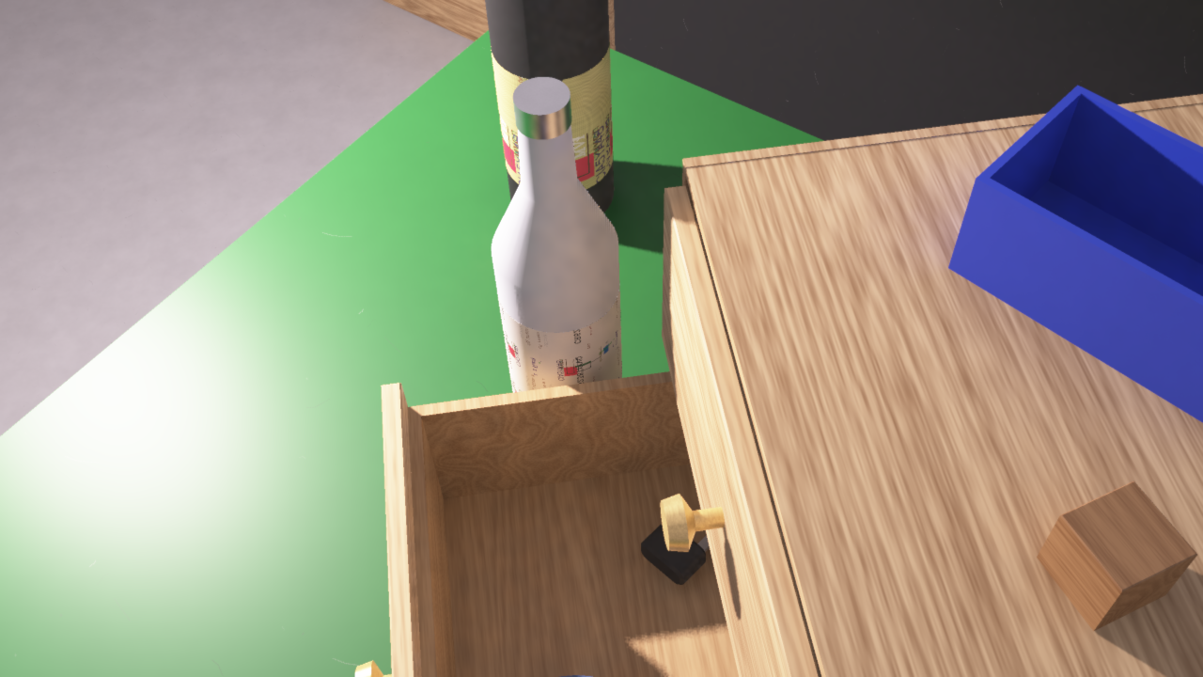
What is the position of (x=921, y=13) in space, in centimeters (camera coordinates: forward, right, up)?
(108.8, 29.8, 30.2)

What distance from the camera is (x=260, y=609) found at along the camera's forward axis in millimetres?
762

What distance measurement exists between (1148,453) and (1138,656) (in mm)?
93

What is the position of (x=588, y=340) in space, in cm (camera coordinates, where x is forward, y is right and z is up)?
(71.8, -0.8, -0.1)

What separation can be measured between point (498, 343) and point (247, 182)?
1560 millimetres

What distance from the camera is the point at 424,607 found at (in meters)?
0.640

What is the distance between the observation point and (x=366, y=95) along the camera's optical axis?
244.1 centimetres

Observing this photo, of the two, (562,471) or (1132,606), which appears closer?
(1132,606)

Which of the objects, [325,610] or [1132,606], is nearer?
[1132,606]

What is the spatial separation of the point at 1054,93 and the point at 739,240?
0.622 meters

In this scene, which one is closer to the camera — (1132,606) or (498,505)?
(1132,606)

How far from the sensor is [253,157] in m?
2.335

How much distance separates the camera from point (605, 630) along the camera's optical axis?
736mm

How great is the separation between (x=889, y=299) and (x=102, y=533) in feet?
1.837

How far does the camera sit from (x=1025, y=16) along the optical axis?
40.38 inches

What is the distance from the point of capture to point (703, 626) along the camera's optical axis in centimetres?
73.5

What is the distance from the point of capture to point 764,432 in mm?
503
